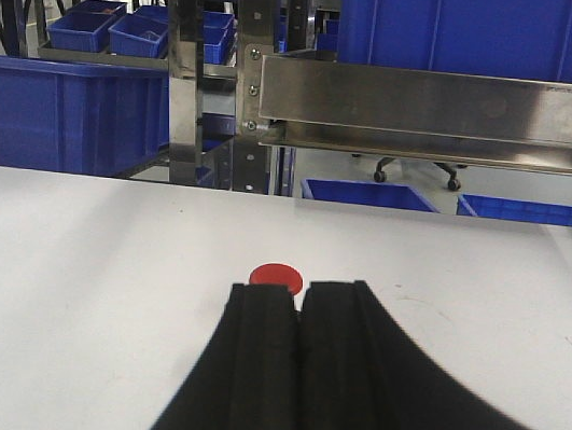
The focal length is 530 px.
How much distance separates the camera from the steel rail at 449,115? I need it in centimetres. 57.5 centimetres
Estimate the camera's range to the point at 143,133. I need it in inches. 37.9 inches
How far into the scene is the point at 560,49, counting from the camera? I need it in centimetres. 55.3 centimetres
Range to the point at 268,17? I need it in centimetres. 68.0 centimetres
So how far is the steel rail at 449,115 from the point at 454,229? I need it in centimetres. 13.4 centimetres
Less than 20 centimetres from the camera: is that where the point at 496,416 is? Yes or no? yes
